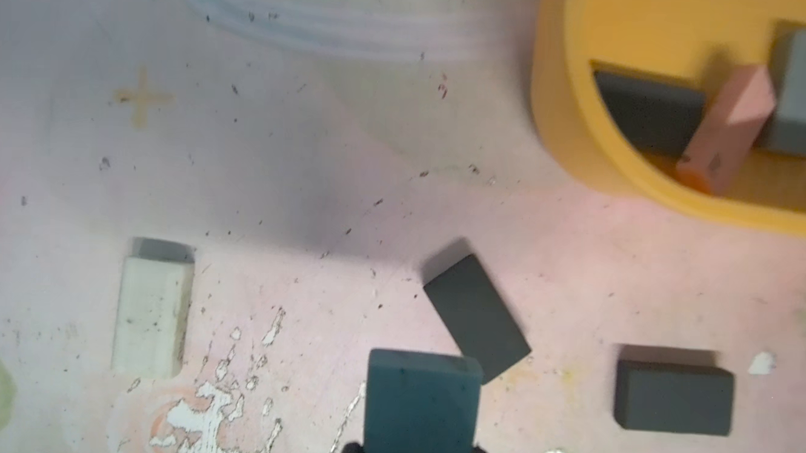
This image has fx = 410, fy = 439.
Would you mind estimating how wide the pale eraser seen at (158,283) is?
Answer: 2.7 centimeters, roughly.
